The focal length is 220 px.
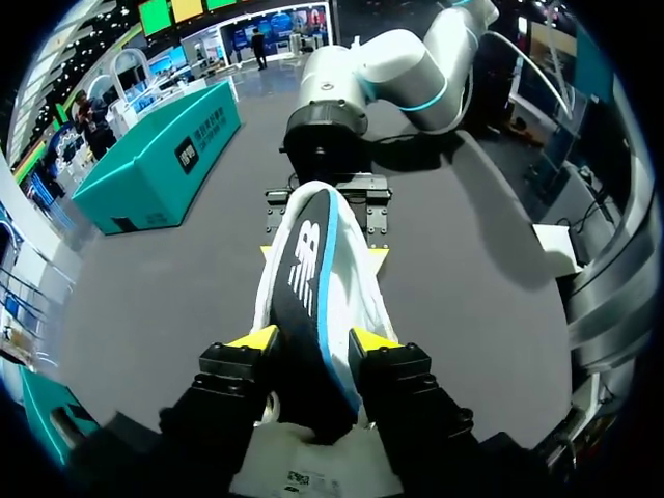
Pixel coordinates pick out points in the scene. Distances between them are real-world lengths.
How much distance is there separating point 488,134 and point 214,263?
302.4cm

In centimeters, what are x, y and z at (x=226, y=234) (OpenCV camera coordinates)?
(-13.7, -1.7, 29.2)

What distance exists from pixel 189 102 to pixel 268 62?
22.393ft

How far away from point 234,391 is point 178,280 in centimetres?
25.4

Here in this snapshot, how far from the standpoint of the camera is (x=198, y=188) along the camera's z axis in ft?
1.18

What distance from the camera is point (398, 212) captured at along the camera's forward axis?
0.29 meters

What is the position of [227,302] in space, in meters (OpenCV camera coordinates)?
(-0.112, 0.065, 0.236)

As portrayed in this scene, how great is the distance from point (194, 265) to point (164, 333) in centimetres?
10.6

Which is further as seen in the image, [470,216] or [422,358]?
[470,216]

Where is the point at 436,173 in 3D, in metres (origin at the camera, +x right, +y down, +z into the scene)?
(0.196, -0.127, 0.331)

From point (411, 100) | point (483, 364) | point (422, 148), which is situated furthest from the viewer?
point (422, 148)

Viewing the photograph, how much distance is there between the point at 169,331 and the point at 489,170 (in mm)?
608

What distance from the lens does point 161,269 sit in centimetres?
27.0

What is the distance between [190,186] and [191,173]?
0.02 metres

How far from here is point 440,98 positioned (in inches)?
8.60

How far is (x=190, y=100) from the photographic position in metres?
0.42

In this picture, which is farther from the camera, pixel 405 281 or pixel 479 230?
pixel 479 230

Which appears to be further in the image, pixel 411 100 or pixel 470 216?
pixel 470 216

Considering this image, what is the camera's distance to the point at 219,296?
0.24 meters

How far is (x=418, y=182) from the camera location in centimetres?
32.0

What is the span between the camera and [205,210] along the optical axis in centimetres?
32.7

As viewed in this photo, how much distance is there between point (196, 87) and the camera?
341.1 centimetres

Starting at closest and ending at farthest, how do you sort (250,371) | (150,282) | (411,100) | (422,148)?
(250,371) → (411,100) → (150,282) → (422,148)
